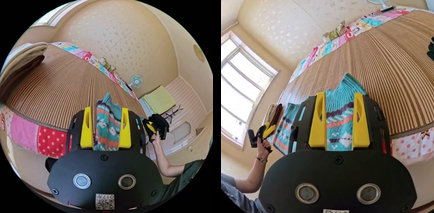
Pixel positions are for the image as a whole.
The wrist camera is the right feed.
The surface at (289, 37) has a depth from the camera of 1.49 m.
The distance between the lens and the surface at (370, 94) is 0.30 m.
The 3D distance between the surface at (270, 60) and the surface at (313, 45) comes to 1.40 m.
